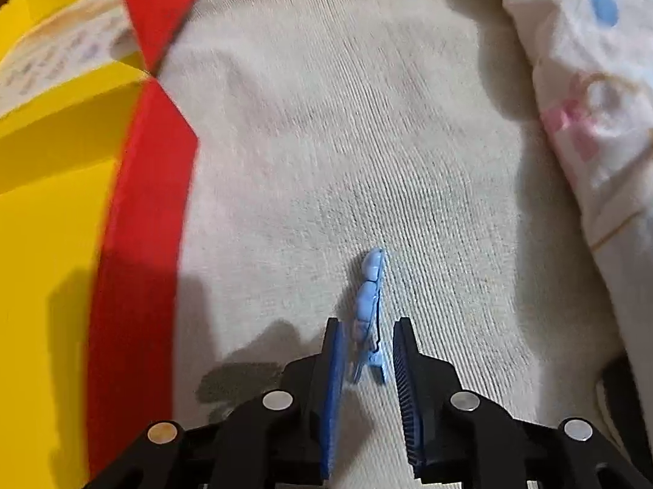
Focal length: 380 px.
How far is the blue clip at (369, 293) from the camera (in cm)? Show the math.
True size ≈ 4.8 cm
Edge pixels: (369, 251), (369, 367)
Apparent size = 367 - 251 = 116 px
Distance = focal length * true size / apparent size = 380 * 4.8 / 116 = 15.7 cm
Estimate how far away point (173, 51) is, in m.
0.203
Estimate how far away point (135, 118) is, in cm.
13.4
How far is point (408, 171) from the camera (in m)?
0.169
